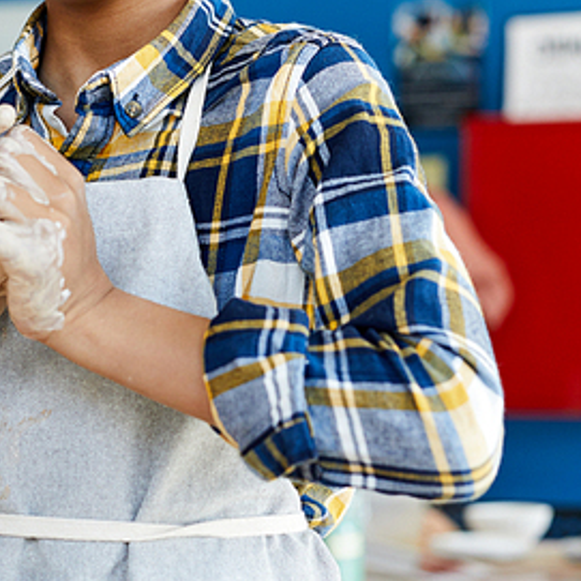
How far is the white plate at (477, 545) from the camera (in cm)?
227.5
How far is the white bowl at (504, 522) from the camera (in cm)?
244.7
